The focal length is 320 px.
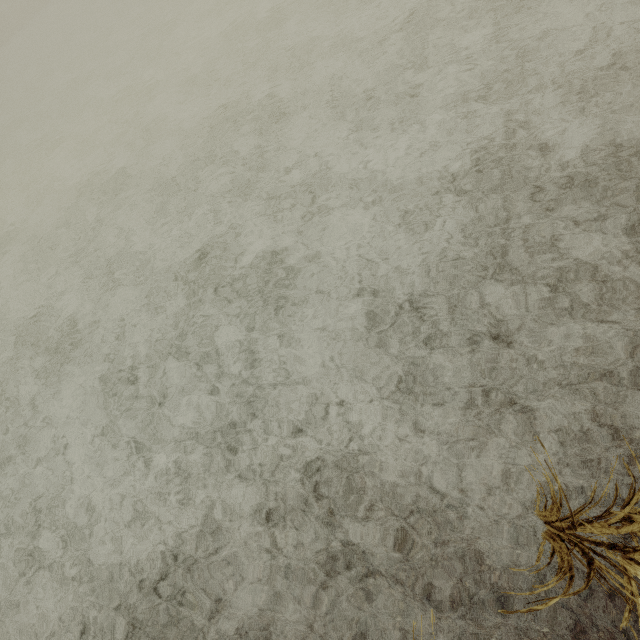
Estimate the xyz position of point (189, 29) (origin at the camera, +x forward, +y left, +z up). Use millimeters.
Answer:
(13812, 5633, 12539)

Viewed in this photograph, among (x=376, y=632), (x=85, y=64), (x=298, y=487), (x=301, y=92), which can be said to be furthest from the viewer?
(x=85, y=64)

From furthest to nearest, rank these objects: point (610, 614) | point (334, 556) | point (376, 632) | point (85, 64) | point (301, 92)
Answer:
point (85, 64) → point (301, 92) → point (334, 556) → point (376, 632) → point (610, 614)

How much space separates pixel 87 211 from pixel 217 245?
20.1ft

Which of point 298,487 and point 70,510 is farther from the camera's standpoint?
point 70,510

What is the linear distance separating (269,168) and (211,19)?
11472mm

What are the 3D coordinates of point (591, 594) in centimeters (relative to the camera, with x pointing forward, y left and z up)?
(265, -225, -227)

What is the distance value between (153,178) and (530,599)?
434 inches

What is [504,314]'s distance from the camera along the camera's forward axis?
12.7 ft

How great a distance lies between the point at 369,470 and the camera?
3719 mm

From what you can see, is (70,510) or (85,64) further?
(85,64)

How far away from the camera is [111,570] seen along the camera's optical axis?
442 centimetres

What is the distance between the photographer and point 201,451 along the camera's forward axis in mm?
4684

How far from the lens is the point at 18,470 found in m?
5.96

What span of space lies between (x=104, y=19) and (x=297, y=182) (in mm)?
28364

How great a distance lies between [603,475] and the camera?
2932mm

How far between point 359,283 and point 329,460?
2509 millimetres

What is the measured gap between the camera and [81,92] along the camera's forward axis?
16.4 m

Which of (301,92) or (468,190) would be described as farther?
(301,92)

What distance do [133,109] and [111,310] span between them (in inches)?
377

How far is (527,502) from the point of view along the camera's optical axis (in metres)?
3.07

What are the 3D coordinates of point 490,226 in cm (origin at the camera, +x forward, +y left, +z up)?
(442, -236, 129)

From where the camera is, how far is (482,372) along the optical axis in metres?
3.70
